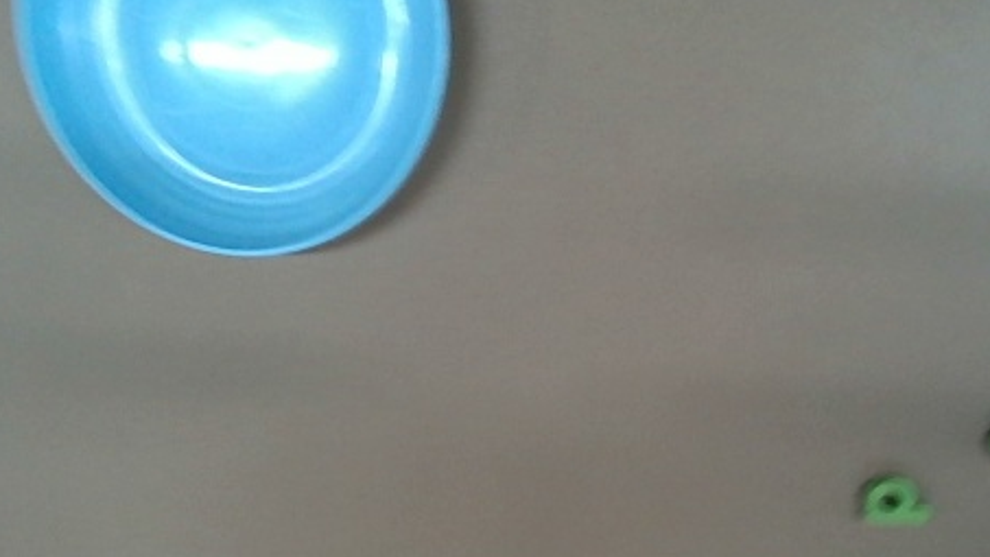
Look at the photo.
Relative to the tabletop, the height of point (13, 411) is 0.0 centimetres.
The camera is 42.3 centimetres above the tabletop.
